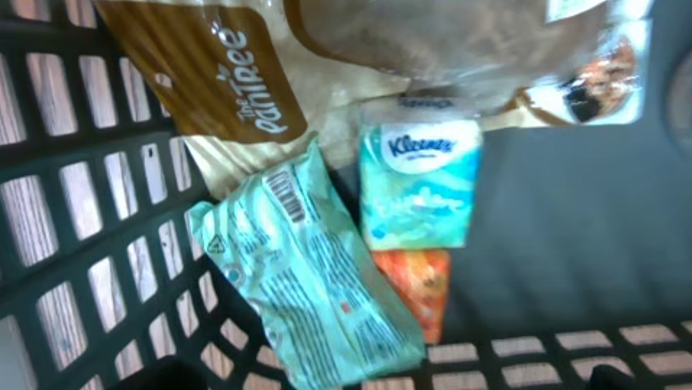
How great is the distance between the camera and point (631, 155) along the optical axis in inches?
9.48

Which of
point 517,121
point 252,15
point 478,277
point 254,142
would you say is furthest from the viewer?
point 478,277

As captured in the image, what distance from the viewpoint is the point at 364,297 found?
226mm

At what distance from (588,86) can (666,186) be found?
77mm

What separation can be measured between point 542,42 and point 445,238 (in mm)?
98

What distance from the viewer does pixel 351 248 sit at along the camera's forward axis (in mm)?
228

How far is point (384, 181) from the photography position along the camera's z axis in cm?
21.5

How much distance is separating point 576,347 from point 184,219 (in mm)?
212

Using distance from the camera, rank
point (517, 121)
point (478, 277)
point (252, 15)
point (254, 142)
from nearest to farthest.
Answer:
point (252, 15) < point (254, 142) < point (517, 121) < point (478, 277)

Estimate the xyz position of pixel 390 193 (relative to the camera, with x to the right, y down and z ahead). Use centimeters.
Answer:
(2.1, 0.0, 21.8)

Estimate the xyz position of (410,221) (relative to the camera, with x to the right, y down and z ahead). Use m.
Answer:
(0.031, 0.013, 0.224)

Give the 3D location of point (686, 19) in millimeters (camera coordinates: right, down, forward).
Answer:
(171, -88, 224)

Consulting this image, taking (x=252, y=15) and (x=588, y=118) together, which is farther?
(x=588, y=118)

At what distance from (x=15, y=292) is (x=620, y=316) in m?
0.279

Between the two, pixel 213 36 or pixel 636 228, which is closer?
pixel 213 36

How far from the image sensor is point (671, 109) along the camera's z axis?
0.230m

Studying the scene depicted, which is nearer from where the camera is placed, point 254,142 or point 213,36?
point 213,36

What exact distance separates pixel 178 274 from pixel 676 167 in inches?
10.35

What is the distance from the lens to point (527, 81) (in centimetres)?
21.2

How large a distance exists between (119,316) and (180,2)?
0.115 metres

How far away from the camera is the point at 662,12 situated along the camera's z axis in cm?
22.4

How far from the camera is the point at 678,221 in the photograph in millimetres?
246

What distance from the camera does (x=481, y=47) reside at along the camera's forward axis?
0.609ft
